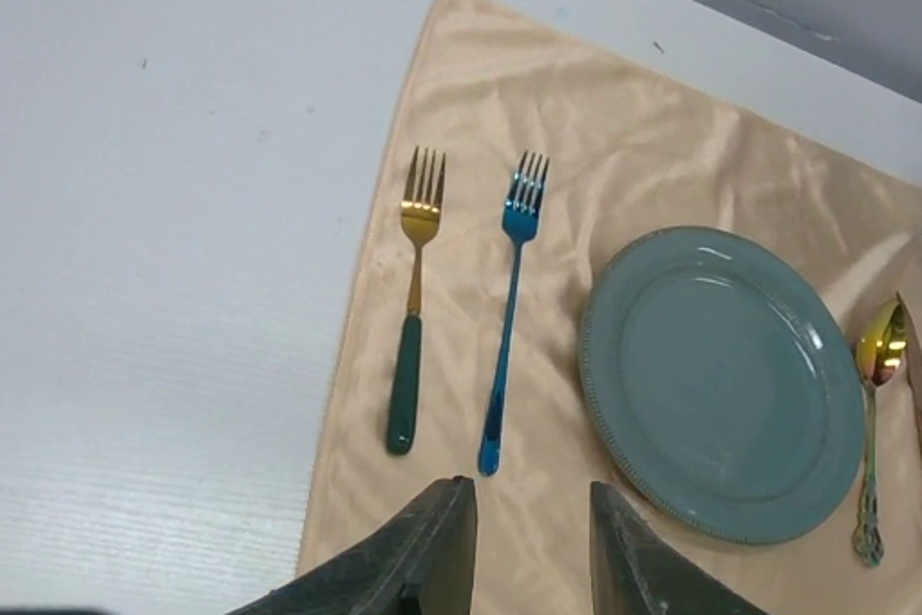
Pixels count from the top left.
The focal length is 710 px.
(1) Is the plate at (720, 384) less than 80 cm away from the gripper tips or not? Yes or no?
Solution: yes
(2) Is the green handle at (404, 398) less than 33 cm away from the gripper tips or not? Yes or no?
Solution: yes
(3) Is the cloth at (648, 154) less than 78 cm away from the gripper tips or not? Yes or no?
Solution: yes
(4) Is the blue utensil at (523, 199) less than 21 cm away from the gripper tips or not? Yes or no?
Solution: no
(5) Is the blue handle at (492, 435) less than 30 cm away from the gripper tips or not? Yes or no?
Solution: yes
